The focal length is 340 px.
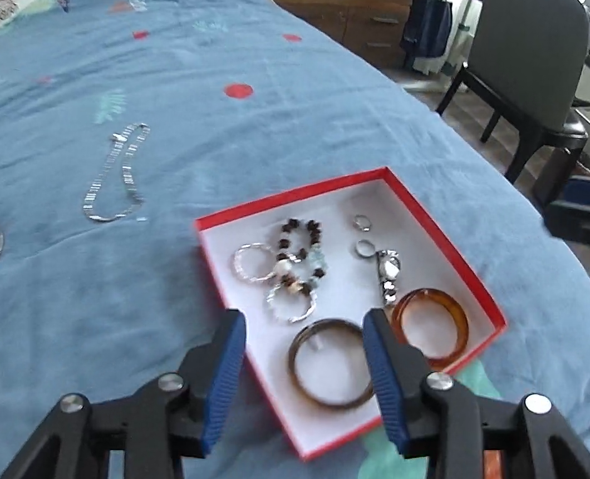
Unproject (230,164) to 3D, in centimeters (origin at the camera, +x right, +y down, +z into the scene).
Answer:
(-7.3, -8.4, 37.8)

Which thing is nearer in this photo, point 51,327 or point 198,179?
point 51,327

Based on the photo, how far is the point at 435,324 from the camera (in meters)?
0.282

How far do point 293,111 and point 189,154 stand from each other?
0.163 m

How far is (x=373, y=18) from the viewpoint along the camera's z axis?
58.69 inches

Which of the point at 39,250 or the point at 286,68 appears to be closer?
the point at 39,250

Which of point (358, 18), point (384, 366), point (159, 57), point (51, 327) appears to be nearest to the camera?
point (384, 366)

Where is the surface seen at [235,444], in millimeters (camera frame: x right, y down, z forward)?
(-43, 146, 209)

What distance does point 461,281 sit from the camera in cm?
29.1

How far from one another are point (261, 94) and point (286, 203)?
0.253 metres

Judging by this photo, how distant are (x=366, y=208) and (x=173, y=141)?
0.809 feet

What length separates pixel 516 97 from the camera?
81.2 centimetres

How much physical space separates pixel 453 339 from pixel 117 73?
64.3cm

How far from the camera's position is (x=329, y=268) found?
30.9cm

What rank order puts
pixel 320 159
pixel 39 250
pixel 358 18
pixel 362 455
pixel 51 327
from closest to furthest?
pixel 362 455
pixel 51 327
pixel 39 250
pixel 320 159
pixel 358 18

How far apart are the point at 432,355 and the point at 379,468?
4.23 inches

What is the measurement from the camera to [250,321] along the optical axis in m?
0.271

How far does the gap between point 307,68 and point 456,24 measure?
1.470m

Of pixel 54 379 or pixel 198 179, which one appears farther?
pixel 198 179

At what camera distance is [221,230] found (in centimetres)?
30.0

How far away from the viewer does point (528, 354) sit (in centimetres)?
25.8

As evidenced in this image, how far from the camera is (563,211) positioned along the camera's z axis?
12.8 cm

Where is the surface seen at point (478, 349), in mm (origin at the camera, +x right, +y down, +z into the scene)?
(153, 93, 247)
